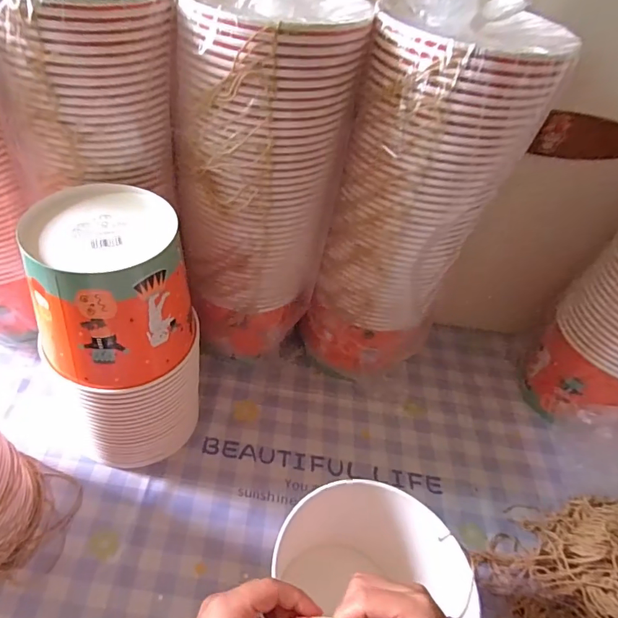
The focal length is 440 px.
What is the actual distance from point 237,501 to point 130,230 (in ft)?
1.099

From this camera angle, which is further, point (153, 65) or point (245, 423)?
point (245, 423)

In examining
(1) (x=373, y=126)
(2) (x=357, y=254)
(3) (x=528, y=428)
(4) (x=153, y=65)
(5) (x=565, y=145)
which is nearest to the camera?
(4) (x=153, y=65)

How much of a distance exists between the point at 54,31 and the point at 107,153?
9.8cm

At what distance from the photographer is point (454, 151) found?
39.7 centimetres

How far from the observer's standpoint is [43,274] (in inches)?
12.93

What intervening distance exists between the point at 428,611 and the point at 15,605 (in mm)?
394

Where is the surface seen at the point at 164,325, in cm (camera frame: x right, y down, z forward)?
(-13.4, 1.5, 39.1)

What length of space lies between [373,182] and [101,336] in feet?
0.957

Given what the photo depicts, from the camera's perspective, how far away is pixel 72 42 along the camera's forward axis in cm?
34.0

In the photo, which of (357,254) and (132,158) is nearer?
(132,158)

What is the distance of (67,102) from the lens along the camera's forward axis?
36.7 cm

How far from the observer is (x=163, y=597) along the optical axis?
1.387ft

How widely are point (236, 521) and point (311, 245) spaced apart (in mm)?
331

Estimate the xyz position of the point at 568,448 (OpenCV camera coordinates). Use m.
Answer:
(0.326, 0.180, 0.610)

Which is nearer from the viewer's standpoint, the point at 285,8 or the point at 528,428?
the point at 285,8

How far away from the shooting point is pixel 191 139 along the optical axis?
16.53 inches

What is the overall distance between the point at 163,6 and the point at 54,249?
0.715 feet

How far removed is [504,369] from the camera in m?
0.747

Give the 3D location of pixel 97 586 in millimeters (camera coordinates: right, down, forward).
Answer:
(-219, 286, 416)

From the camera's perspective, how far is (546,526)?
21.92 inches

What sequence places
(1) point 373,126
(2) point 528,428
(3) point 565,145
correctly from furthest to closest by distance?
(2) point 528,428
(3) point 565,145
(1) point 373,126

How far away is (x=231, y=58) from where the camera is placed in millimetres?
356
